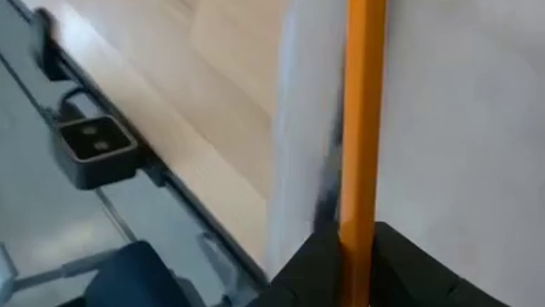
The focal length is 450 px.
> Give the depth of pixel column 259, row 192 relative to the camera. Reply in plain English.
From the viewpoint of this photo, pixel column 259, row 192 is 25.5cm away.
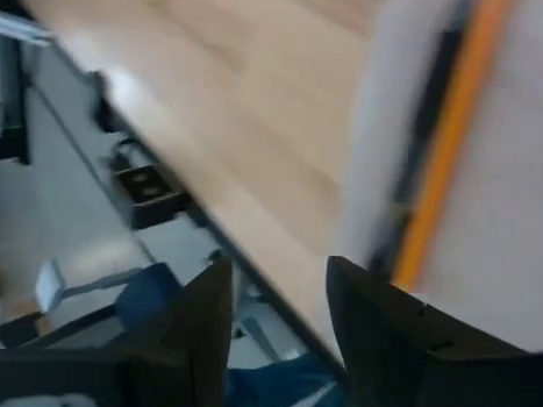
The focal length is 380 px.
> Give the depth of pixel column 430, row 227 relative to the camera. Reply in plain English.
From the viewpoint of this photo, pixel column 430, row 227 is 16.8cm away.
